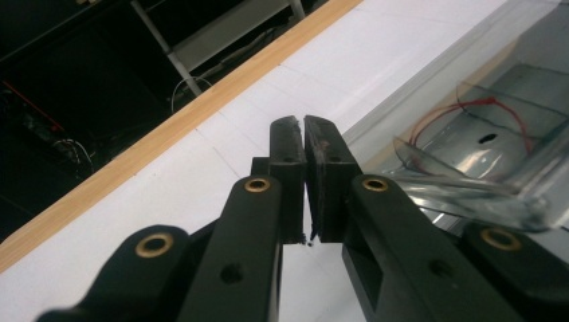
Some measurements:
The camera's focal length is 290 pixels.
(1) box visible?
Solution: yes
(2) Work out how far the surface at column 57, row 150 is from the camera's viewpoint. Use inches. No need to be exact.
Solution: The camera is separated from the surface at column 57, row 150 by 58 inches.
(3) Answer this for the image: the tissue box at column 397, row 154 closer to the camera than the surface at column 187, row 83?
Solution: I can't answer that: there isn't a tissue box in the photo.
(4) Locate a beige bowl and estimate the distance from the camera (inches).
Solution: There isn't a beige bowl in this view.
